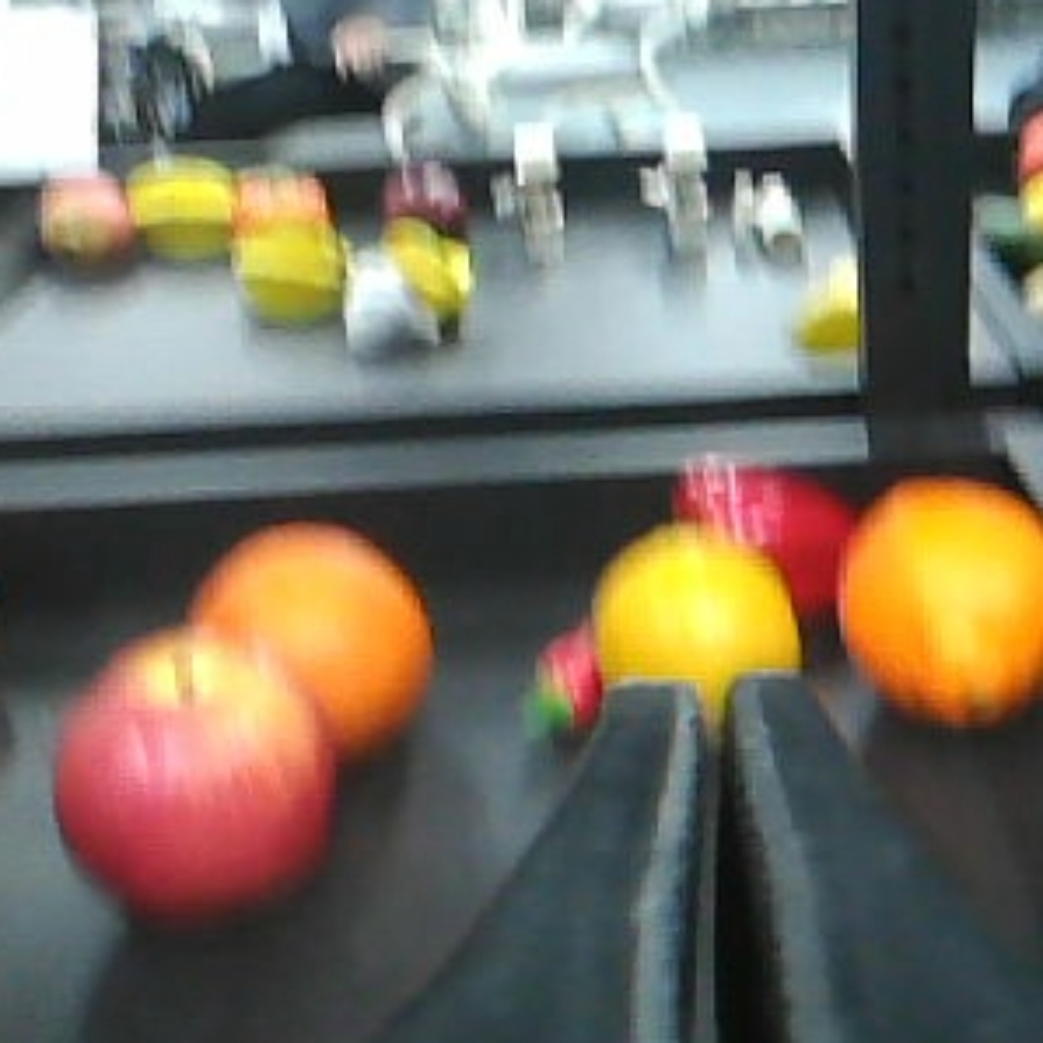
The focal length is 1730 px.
### Verify: width of the maroon apple at (197, 754) > 20 centimetres?
no

### Tell me the distance from the viewpoint to the maroon apple at (197, 754).
about 59.5 centimetres

